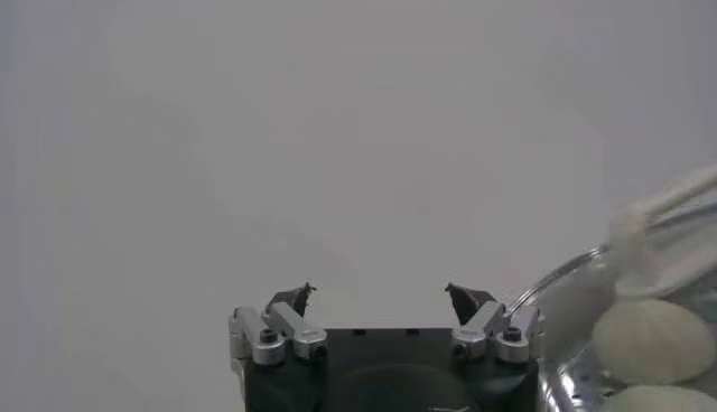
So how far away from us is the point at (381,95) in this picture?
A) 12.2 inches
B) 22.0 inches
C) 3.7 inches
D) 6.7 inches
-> B
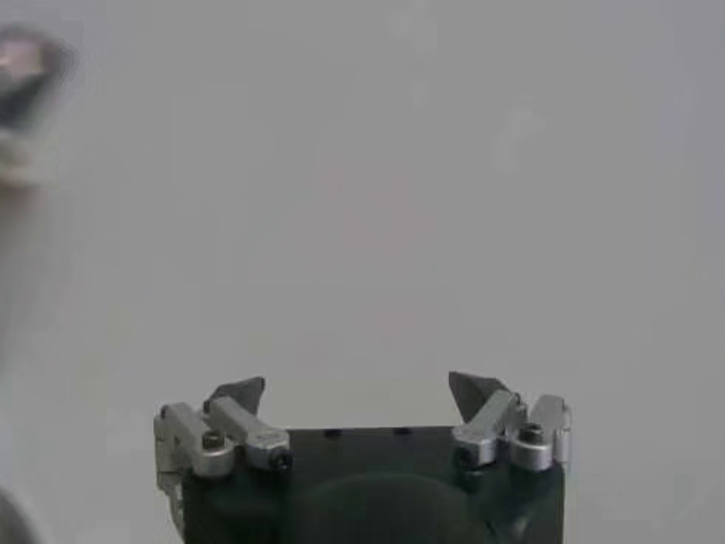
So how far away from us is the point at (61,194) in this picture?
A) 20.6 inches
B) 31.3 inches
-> B
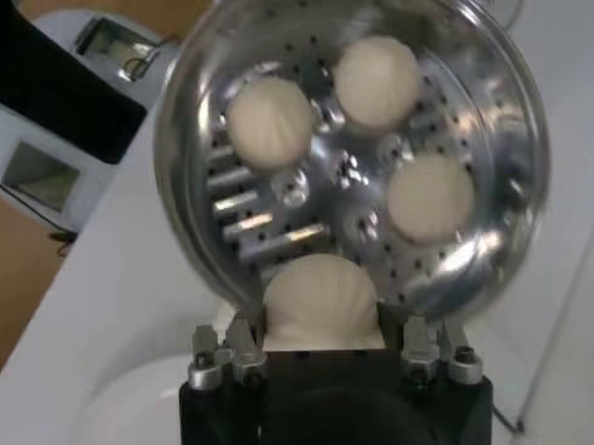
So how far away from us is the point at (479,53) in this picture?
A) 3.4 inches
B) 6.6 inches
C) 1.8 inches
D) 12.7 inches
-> D
